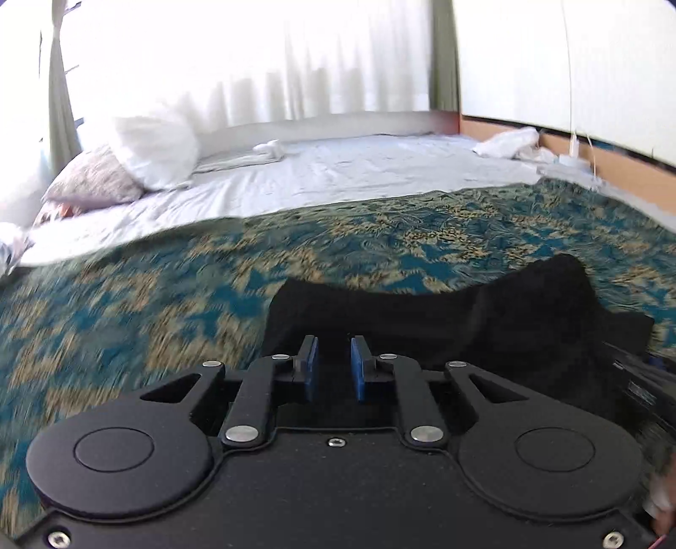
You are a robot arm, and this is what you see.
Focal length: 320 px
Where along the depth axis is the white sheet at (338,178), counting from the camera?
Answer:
0.833 meters
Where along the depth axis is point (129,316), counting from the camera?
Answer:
0.316 meters
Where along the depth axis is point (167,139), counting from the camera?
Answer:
0.953 meters
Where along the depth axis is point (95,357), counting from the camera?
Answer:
0.251 meters
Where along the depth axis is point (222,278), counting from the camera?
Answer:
0.385 meters
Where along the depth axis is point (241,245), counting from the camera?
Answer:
0.468 meters
